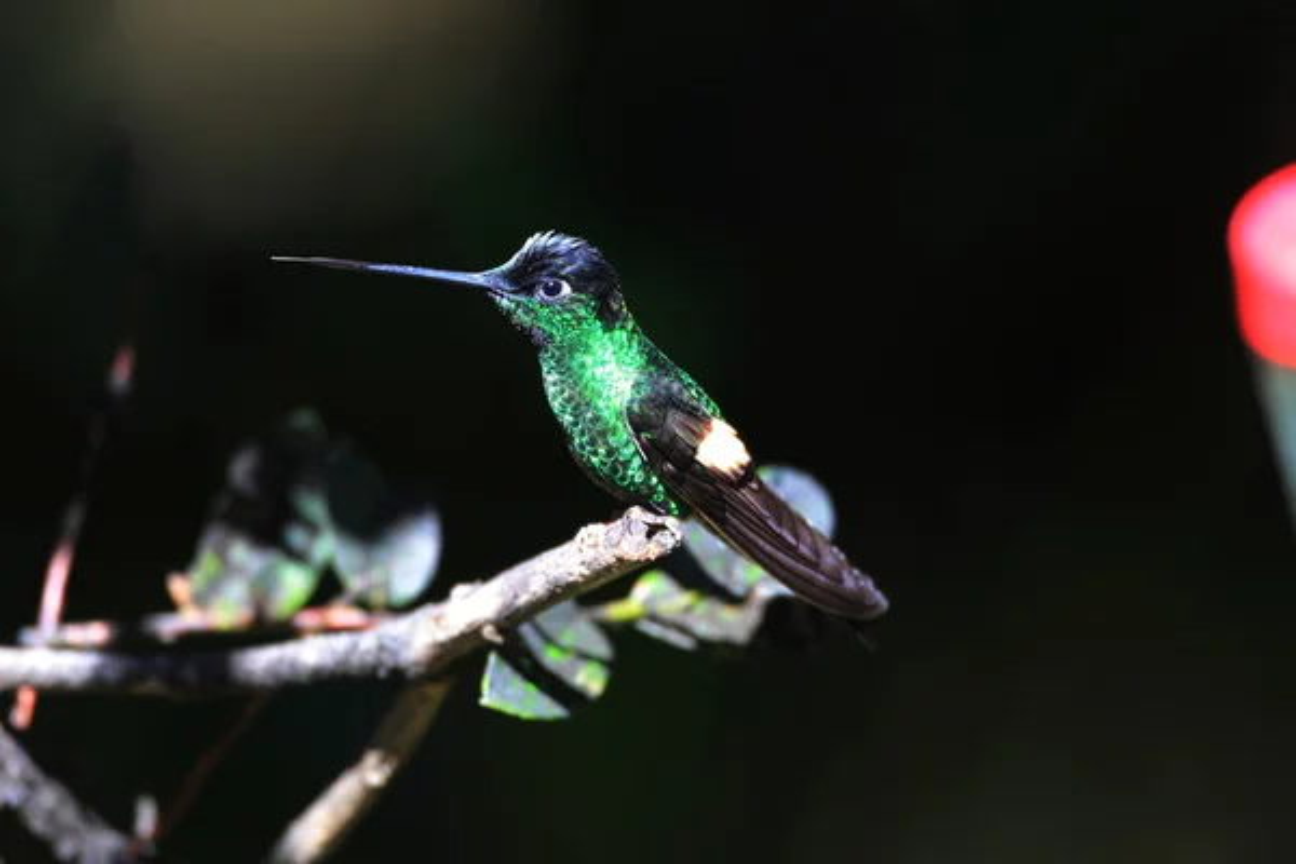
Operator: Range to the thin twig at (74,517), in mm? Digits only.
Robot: 412
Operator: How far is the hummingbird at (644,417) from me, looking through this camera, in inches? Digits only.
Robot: 12.1
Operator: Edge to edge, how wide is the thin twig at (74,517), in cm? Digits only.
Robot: 0.3
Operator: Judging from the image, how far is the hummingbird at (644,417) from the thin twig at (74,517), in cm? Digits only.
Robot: 15.5
